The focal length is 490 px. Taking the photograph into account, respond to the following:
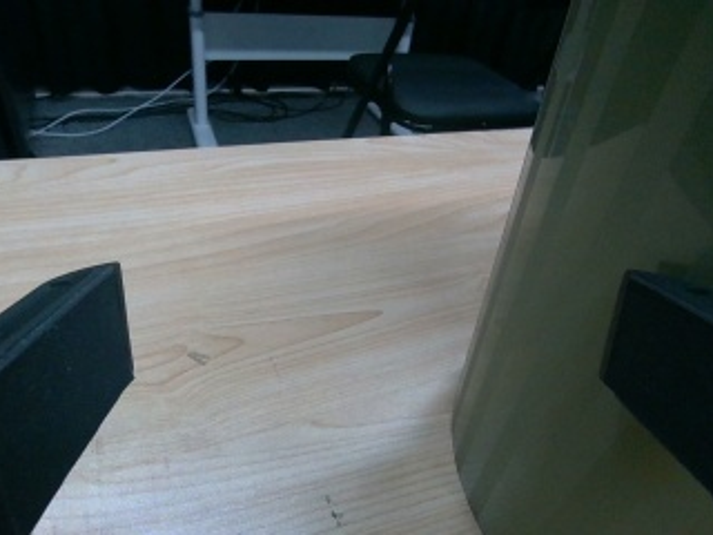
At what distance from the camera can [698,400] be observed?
0.247ft

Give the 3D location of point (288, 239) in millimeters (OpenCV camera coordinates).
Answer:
(-41, -17, 287)

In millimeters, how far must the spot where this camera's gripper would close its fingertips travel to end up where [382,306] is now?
142

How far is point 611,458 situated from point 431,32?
78.99 inches

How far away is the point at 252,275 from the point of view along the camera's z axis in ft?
0.845

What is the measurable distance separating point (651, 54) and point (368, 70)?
1.068m

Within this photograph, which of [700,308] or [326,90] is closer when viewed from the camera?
[700,308]

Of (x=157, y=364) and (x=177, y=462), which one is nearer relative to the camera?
(x=177, y=462)

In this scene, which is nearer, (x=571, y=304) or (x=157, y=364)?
(x=571, y=304)

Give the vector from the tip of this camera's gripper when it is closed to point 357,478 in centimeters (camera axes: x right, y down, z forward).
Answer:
(-0.1, 7.0, 6.5)

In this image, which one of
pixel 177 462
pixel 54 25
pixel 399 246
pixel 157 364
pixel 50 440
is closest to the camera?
pixel 50 440

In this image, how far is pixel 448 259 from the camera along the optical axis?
0.297 meters

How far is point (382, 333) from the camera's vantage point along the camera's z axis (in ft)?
0.786

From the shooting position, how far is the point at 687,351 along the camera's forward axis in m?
0.077

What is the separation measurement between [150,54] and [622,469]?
81.68 inches

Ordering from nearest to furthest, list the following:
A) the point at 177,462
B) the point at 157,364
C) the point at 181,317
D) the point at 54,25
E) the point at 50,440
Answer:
the point at 50,440 < the point at 177,462 < the point at 157,364 < the point at 181,317 < the point at 54,25

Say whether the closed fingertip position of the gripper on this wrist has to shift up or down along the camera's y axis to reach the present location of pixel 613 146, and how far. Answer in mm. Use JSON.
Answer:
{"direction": "up", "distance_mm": 30}

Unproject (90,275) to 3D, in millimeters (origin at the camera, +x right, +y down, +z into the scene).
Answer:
(-45, 1, 78)

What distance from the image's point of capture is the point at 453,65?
1208mm

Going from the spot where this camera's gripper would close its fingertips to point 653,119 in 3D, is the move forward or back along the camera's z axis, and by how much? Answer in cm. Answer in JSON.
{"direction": "back", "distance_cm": 2.9}

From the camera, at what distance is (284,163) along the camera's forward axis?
361mm

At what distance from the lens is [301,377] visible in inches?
8.30

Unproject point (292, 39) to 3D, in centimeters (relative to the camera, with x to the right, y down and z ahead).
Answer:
(-23.0, -82.2, 172.2)

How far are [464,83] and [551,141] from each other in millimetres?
1103

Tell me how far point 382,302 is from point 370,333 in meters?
0.025

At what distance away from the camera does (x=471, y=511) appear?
0.581 feet

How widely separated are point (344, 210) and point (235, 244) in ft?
0.263
